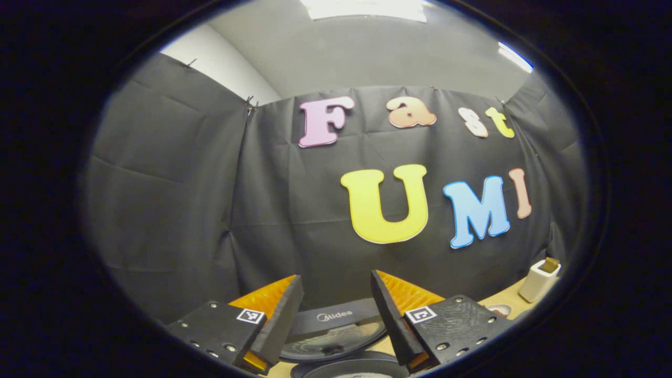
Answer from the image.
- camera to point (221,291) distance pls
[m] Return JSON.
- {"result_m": 0.460}
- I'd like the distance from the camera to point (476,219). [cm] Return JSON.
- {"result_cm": 50.0}
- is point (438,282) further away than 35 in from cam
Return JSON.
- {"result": false}
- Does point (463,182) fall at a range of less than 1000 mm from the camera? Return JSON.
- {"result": true}
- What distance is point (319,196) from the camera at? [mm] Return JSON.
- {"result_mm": 649}
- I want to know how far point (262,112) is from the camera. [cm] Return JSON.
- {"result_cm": 79.5}
